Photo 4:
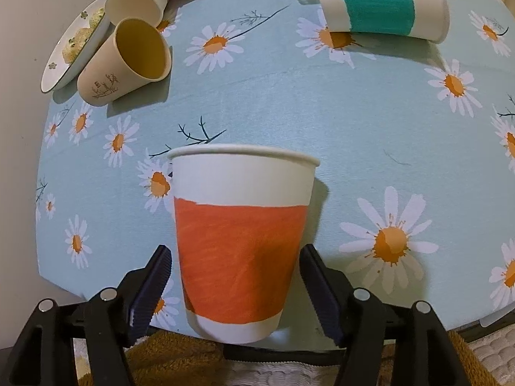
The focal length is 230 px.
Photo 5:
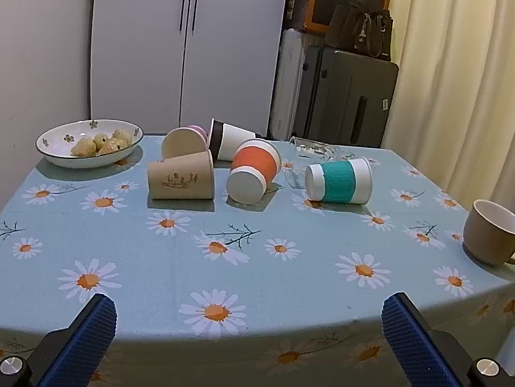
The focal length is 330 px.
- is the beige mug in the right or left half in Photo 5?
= right
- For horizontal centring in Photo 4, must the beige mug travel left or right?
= right
